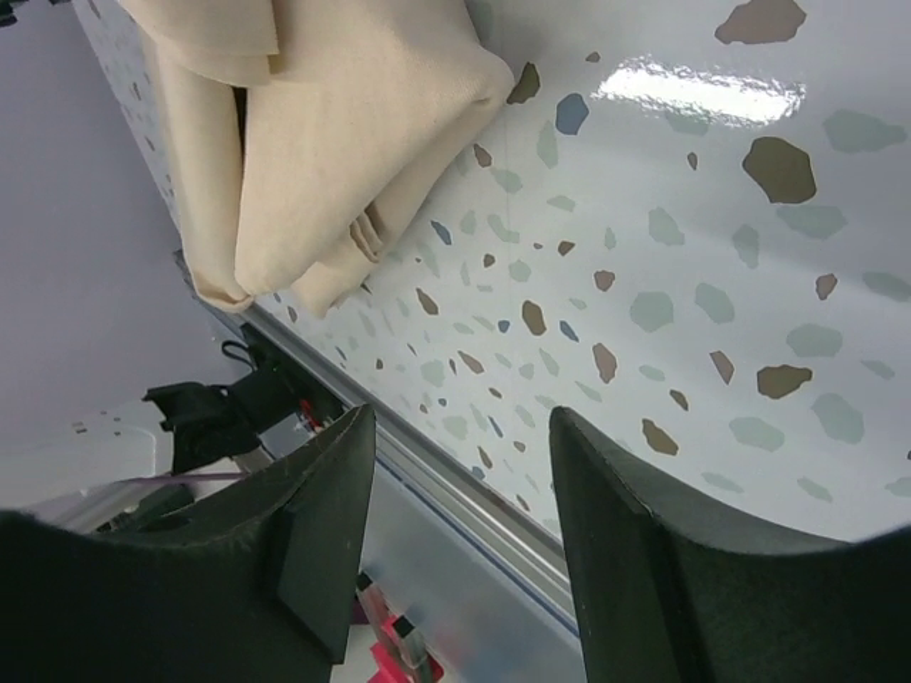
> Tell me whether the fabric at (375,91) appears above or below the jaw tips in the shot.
above
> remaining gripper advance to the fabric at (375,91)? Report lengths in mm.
approx. 88mm
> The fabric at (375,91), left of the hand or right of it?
left
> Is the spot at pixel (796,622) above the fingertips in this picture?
no
